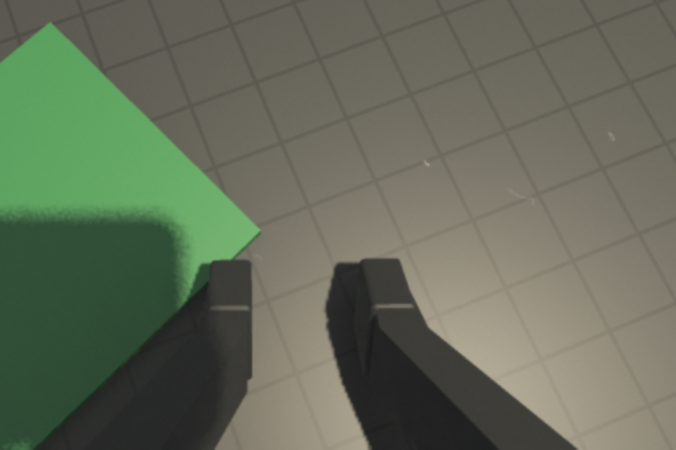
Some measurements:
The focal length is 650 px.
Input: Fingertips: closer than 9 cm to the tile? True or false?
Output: true
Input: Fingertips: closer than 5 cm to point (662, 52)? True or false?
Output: false
